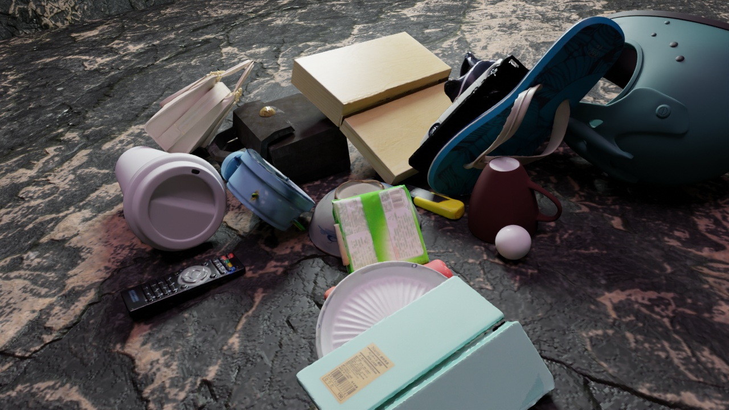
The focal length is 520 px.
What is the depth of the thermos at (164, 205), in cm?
74.9
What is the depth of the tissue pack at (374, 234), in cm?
61.7
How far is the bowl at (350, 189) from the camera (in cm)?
69.0
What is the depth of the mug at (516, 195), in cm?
64.0
